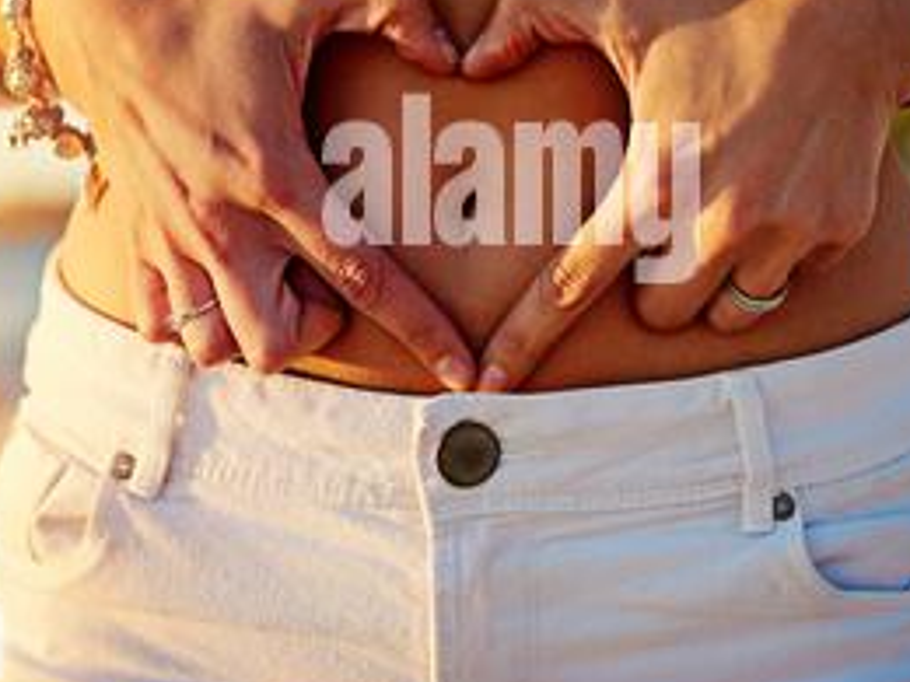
What's the distance to the belt loop at <754, 452> from the camera position?
=> 35.2 inches
If you stretched a string from the belt loop at <754, 452> straight to the waistband at <533, 428>, how long would it be?
=> 2.9 inches
what is distance of the waistband to the camera
=> 35.0 inches
From the camera's point of view, is the white denim shorts more than 20 inches away?
=> yes
Straight-line distance, the white denim shorts at <484, 540> to the surface at <712, 568>?
=> 3.0 inches
How far do you reckon the surface at <358, 85> is from the surface at <190, 264>?
=> 3.2 inches
What is the distance between the camera and the surface at <190, 264>?
=> 36.2 inches
